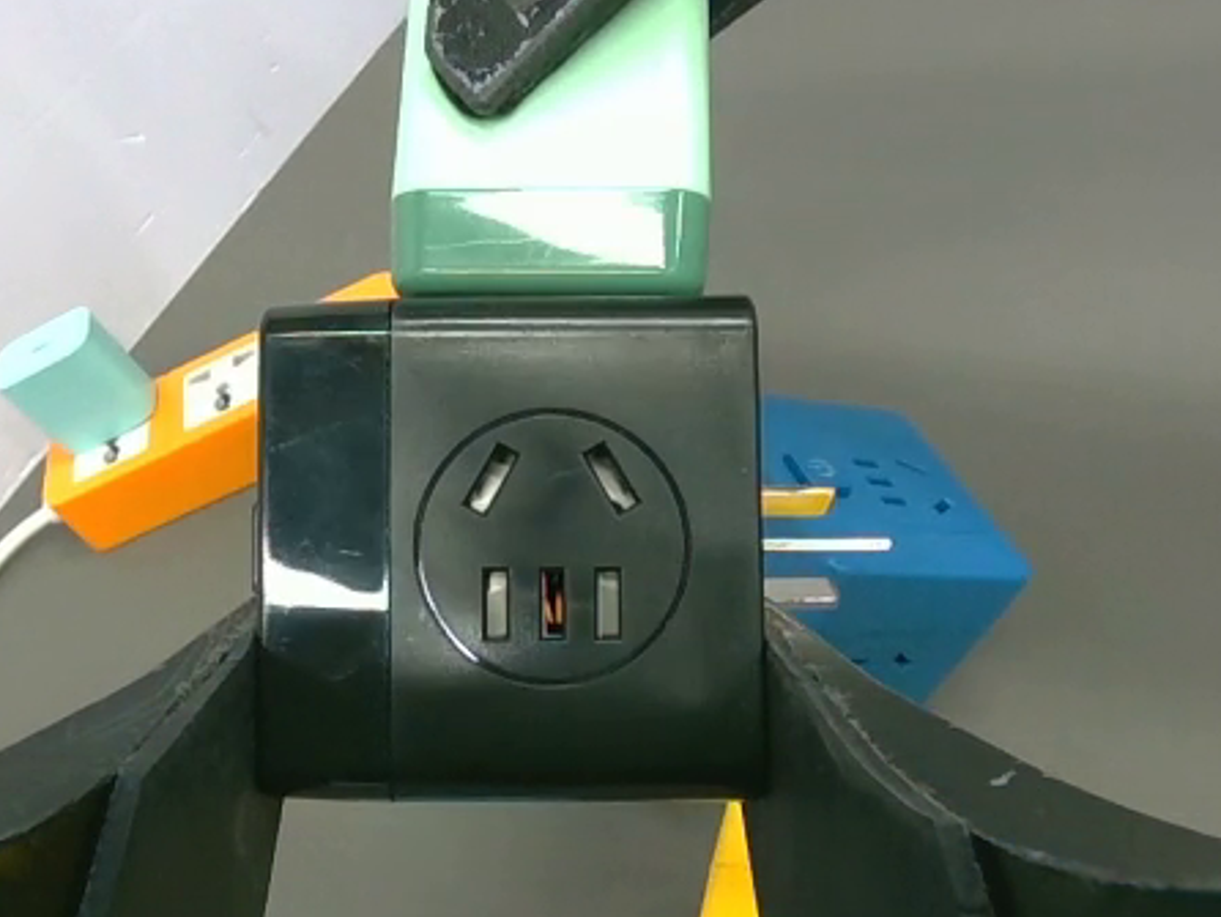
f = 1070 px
Query: To bring the orange socket strip horizontally closer to the black cube socket, is moving it rightward in the image the wrong way?
Result: no
Query: If a robot told to pick up whichever of the teal plug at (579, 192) or the orange socket strip is on the left grabbed the wrong one, which did it grab?
Result: the teal plug
Query: With y measured upward from the image's bottom edge, is the y of the teal plug greater than the y of the black cube socket?
Result: yes
Query: Would a stick that only spans the distance from the camera to the black cube socket be long enough to touch the orange socket strip from the camera?
Result: no
